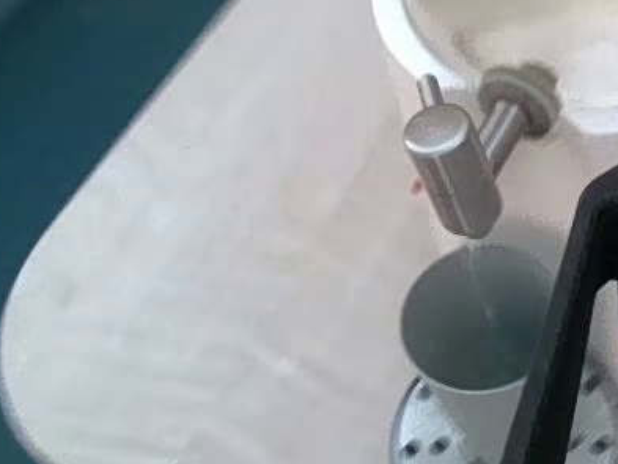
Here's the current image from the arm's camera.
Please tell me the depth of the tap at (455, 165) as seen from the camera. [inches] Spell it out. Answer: Fourteen inches.
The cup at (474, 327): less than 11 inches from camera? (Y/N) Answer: N.
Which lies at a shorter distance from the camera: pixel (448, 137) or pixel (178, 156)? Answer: Pixel (448, 137).
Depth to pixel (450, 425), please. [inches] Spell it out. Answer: Twenty-one inches.
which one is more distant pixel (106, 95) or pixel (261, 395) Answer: Pixel (106, 95).
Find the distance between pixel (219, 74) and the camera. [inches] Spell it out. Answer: Thirty-two inches.
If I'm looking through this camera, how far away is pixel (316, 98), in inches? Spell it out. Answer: Thirty inches.
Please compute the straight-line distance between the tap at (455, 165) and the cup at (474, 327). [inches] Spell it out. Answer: Four inches.
